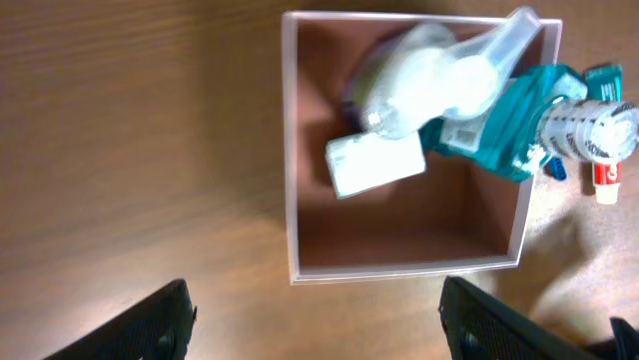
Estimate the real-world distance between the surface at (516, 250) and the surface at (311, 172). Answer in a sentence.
A straight line from the surface at (516, 250) to the surface at (311, 172) would be 19.3 cm long.

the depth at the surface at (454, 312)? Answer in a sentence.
Measured from the camera, the surface at (454, 312) is 8.7 cm away.

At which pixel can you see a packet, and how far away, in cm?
(376, 162), 29.8 cm

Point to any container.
(292, 201)

